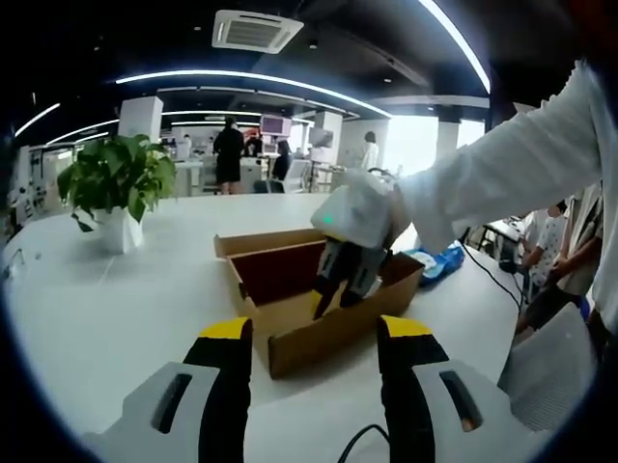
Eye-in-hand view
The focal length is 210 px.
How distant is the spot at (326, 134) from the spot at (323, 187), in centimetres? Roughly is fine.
148 centimetres.

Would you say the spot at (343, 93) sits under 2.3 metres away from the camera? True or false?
False.

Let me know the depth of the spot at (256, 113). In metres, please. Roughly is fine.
5.46 metres.

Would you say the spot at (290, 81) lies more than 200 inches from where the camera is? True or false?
False.

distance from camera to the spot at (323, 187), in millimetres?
4882 millimetres.

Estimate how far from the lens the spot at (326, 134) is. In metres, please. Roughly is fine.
3.66 metres.

